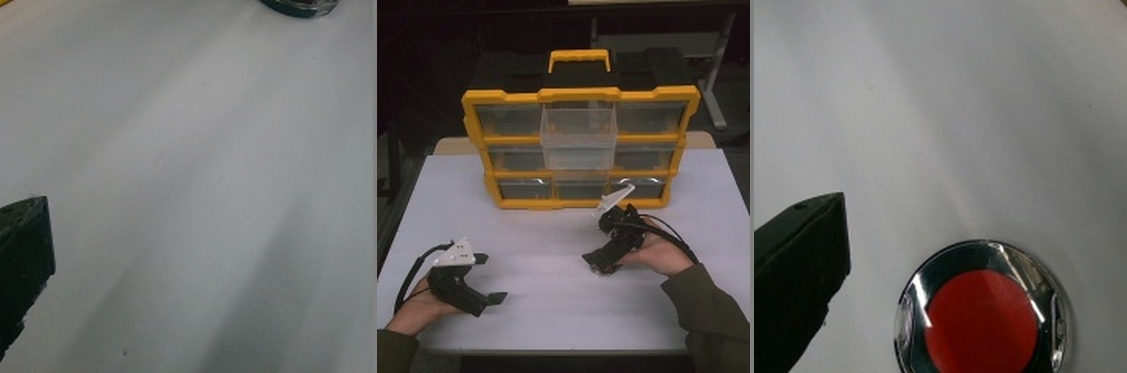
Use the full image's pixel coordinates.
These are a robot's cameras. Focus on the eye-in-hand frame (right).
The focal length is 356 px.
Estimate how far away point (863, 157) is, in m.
0.159
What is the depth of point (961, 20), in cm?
18.4
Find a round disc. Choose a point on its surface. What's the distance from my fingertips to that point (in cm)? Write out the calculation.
Where the fingertips would meet: at (1012, 198), depth ≈ 11.2 cm
Round disc: at (982, 319), depth ≈ 12.9 cm
Ahead = object depth - fingertip depth = 12.9 - 11.2 = 1.7 cm
Right of the fingertips ≈ -1.0 cm
Down from the fingertips ≈ 4.5 cm
Distance = sqrt(ahead^2 + right^2 + down^2) = sqrt(1.7^2 + (-1.0)^2 + 4.5^2) = 4.9 cm
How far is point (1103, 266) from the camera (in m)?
0.140
